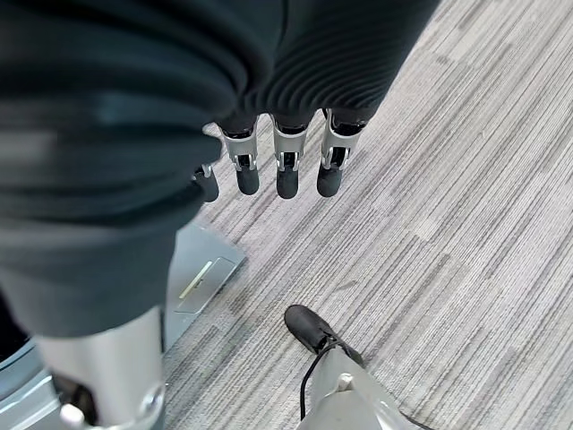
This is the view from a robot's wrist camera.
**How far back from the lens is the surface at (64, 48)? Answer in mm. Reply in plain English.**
Measured from the camera, the surface at (64, 48) is 44 millimetres away.

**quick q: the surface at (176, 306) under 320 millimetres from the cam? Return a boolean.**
false

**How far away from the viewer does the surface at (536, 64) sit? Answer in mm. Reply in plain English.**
The estimated depth of the surface at (536, 64) from the camera is 651 millimetres.

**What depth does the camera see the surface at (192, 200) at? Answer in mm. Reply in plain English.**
The estimated depth of the surface at (192, 200) from the camera is 78 millimetres.

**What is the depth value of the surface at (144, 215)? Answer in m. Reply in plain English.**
The surface at (144, 215) sits 0.06 metres from the camera.

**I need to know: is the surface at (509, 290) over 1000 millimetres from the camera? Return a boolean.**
false

